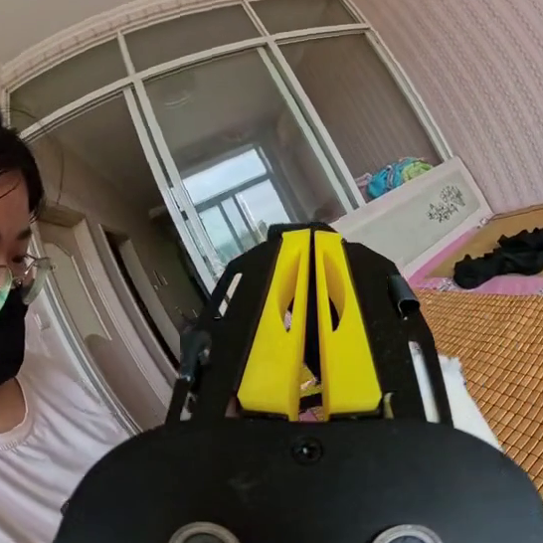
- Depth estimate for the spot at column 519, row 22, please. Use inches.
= 23.8
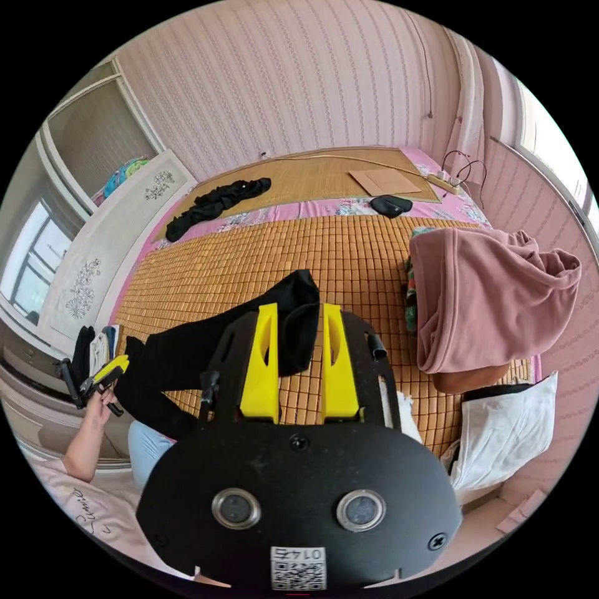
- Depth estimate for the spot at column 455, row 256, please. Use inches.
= 6.3
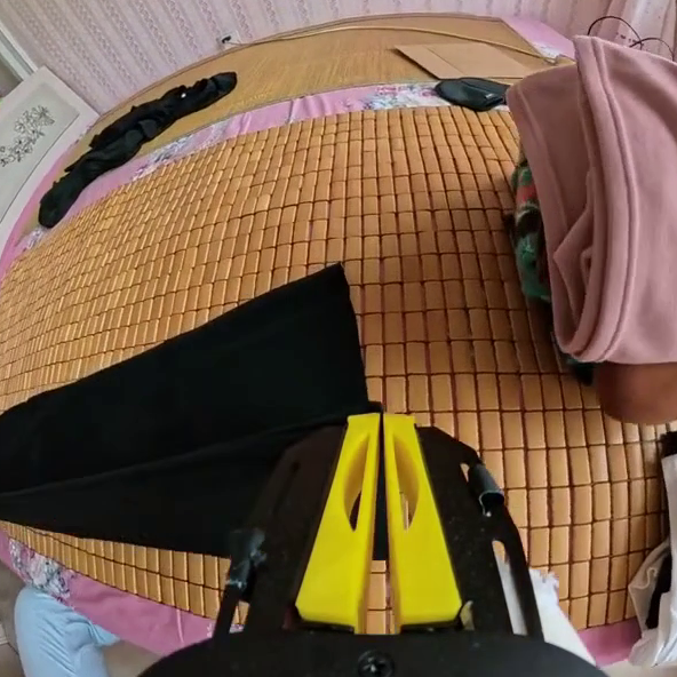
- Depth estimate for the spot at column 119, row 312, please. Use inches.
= 17.1
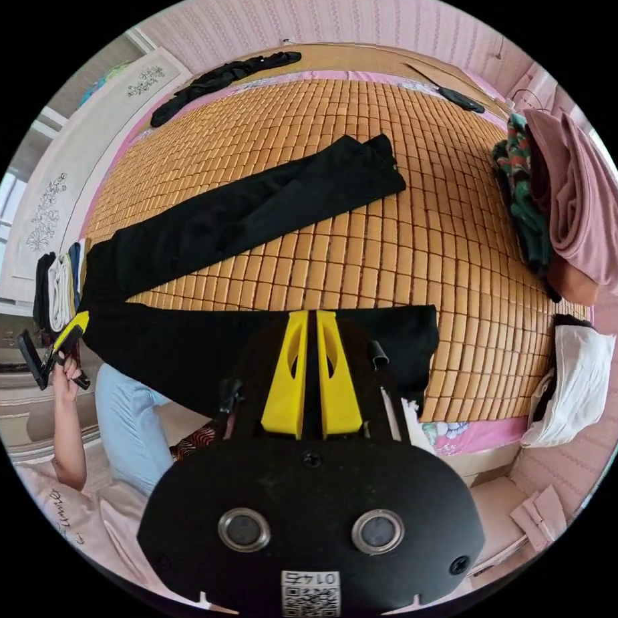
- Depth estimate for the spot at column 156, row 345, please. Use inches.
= 9.8
